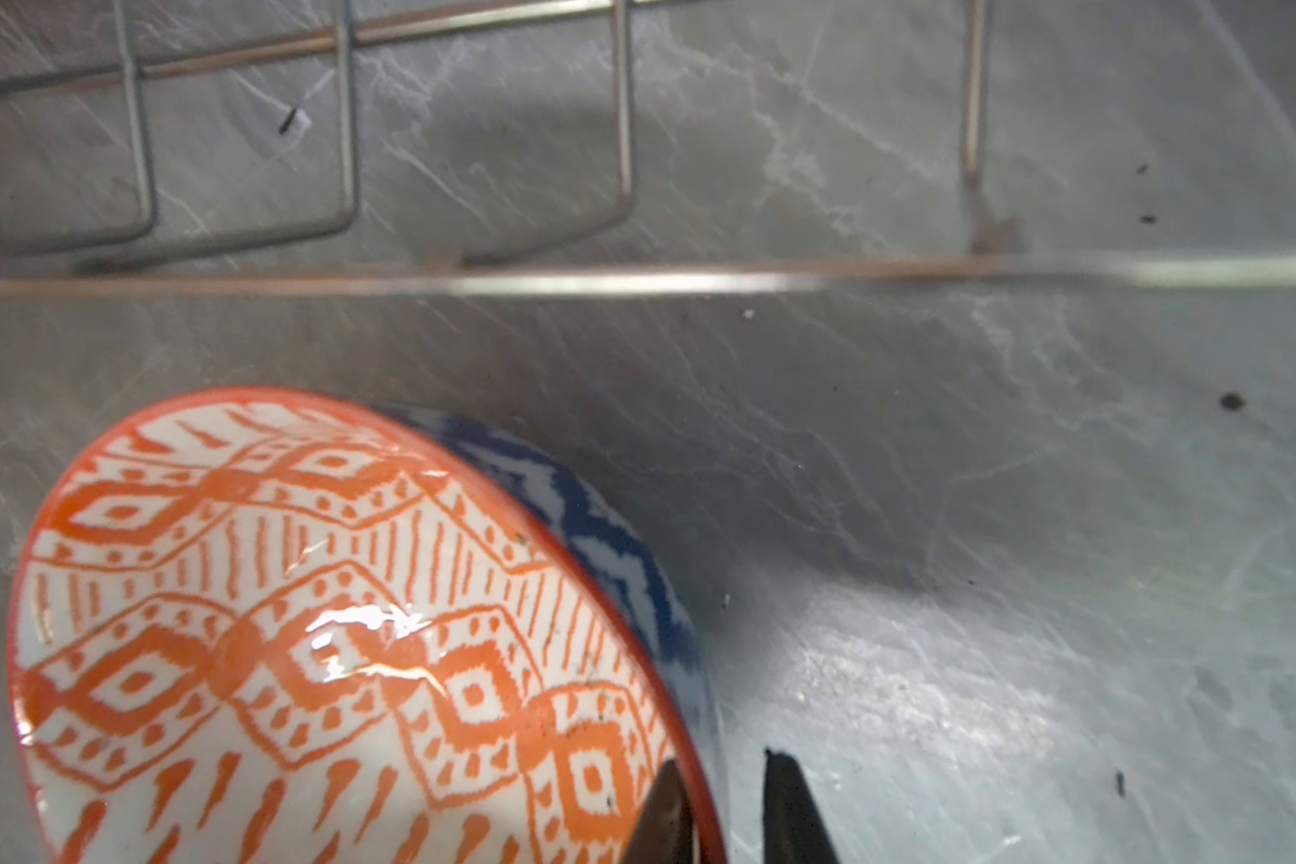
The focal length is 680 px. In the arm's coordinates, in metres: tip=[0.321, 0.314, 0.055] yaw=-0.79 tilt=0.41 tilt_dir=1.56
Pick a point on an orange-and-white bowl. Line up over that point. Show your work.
Orange-and-white bowl: pixel (326, 708)
Spot straight below the gripper: (779, 644)
Error right in the picture ≈ -0.088 m
Error up in the picture ≈ -0.015 m
Picture right, in the arm's axes = (cos(yaw), sin(yaw)) = (cos(-0.79), sin(-0.79)) = (0.704, -0.710)
Picture up, in the arm's axes = (-sin(yaw), cos(yaw)) = (0.710, 0.704)
Move = error right * picture right + error up * picture up = -0.088 * (0.704, -0.710) + (-0.015) * (0.710, 0.704) = (-0.073, 0.052) m
Goal = tip + move = (0.321, 0.314) + (-0.073, 0.052) = (0.248, 0.366) m
Length of the move = sqrt((-0.073)^2 + 0.052^2) = 0.090 m
Lined up before the move (within 0.02 m)? 0.090 >= 0.02, so no
